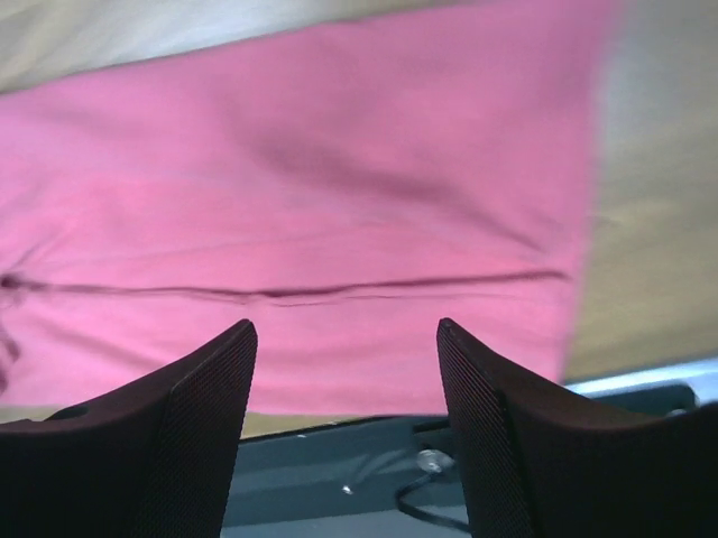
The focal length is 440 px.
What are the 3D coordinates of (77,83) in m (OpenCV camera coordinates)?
(-0.149, -0.099, 0.228)

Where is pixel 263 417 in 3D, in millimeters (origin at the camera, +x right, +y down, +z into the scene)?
(-83, 122, 367)

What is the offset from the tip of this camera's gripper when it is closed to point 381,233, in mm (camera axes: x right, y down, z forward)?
(18, -42, 109)

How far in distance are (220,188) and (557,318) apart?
0.725 feet

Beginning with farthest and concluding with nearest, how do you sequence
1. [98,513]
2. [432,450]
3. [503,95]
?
[432,450] → [503,95] → [98,513]

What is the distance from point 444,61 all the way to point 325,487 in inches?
14.65

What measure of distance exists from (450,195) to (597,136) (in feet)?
0.252

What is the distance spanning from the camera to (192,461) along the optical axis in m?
0.094

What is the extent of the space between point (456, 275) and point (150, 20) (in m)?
0.209

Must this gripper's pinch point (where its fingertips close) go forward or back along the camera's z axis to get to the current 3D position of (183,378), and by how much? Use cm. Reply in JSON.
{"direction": "back", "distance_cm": 5.4}

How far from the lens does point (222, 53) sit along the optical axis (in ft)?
0.698

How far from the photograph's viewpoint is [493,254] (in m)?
0.258

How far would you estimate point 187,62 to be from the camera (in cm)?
21.7

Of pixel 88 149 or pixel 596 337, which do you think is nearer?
pixel 88 149

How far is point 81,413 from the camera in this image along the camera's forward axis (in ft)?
0.248

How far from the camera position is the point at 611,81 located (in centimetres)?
20.1

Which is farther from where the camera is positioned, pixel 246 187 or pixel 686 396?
pixel 686 396

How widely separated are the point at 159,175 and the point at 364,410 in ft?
0.737

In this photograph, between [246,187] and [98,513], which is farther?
[246,187]

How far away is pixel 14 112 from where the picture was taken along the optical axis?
0.241 metres

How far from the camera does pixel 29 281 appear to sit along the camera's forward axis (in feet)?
1.011

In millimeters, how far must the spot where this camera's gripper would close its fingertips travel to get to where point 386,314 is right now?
144

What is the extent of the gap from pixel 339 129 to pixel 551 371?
21.6cm

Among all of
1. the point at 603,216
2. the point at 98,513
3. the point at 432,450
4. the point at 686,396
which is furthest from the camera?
the point at 432,450

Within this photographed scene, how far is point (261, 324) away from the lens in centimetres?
30.8

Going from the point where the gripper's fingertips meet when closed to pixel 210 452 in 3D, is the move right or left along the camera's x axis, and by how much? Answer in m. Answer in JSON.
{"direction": "left", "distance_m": 0.030}

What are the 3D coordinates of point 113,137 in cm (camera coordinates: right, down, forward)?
(-13.8, -7.5, 24.2)
